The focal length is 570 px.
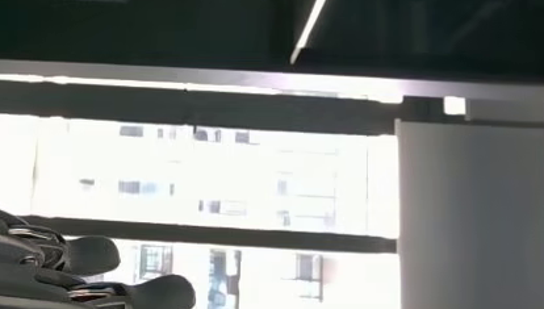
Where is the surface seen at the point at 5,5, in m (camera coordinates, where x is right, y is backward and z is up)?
(-0.192, -0.384, 0.109)

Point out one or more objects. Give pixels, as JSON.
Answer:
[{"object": "glass", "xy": [201, 188]}]

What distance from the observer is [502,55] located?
1.461 ft

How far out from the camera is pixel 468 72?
0.439 metres

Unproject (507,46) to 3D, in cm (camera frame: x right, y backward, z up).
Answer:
(16.6, -44.7, 7.8)

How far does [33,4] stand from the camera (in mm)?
388

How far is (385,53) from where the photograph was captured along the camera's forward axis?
0.430 metres

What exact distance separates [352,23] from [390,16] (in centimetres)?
2.9

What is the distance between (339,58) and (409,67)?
5.1cm

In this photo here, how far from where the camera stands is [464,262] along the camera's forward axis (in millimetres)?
2307

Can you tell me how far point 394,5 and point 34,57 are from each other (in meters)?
0.263

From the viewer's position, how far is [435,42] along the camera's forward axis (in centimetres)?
43.8

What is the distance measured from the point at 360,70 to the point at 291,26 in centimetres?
5.9

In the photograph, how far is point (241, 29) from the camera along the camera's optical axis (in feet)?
1.353

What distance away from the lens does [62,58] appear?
0.385m
